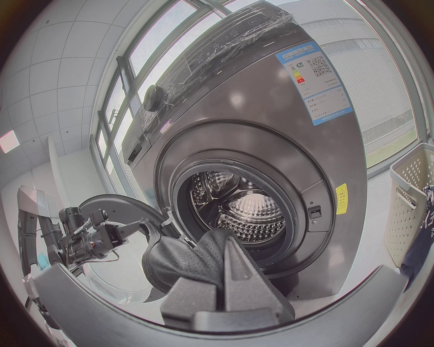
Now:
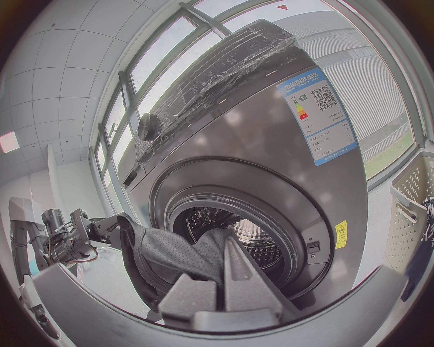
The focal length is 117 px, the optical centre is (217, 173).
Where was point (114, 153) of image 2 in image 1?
[115, 139]
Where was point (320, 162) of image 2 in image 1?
[318, 122]
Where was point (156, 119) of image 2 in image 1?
[162, 90]
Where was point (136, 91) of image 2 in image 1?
[135, 75]
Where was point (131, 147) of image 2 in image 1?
[136, 121]
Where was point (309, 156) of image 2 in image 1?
[307, 116]
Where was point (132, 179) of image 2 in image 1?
[136, 154]
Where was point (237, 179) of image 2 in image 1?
[240, 141]
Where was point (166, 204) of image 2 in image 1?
[170, 174]
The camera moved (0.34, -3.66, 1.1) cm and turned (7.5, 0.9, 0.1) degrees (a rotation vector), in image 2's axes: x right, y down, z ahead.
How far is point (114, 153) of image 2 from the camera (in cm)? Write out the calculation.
Same point in image 1: (115, 139)
Lens distortion: too large to triangulate
Estimated depth ≈ 195.3 cm
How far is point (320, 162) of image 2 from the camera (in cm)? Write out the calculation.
Same point in image 1: (318, 122)
Lens distortion: too large to triangulate
Estimated depth ≈ 11.3 cm
